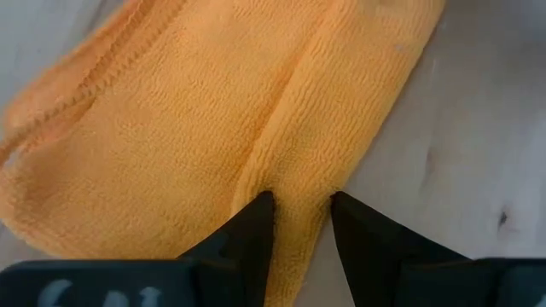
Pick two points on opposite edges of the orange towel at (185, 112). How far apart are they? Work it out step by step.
Actual size ≈ 14.2 cm
Edge pixels: (41, 78), (362, 154)
Size in the image = √((362 - 41)² + (154 - 78)²) = 330 px
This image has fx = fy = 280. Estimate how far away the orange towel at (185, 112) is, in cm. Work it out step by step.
Distance = focal length · actual size / size in the image = 280 · 14.2 / 330 = 12.0 cm
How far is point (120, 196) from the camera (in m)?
0.114
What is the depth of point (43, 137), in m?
0.119
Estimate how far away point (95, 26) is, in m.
0.124
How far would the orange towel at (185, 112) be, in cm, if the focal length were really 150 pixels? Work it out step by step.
Distance = focal length · actual size / size in the image = 150 · 14.2 / 330 = 6.5 cm
